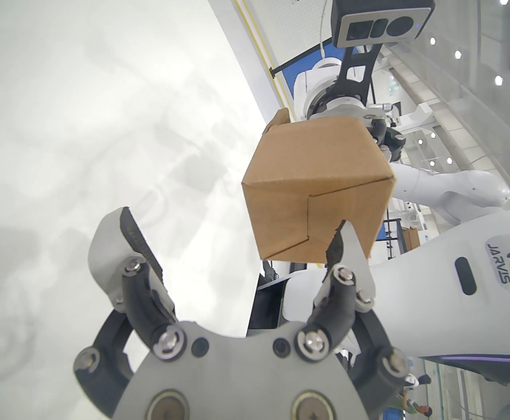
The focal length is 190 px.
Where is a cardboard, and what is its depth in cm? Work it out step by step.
Pixel: (312, 175)
Edges: (242, 180), (389, 198)
Size in the image = √((389 - 242)² + (198 - 180)²) = 148 px
Real size ≈ 8.1 cm
Depth = focal length · real size / size in the image = 190 · 8.1 / 148 = 10.4 cm
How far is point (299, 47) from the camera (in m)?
2.300
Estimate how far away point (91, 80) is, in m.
0.218
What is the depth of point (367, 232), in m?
0.119
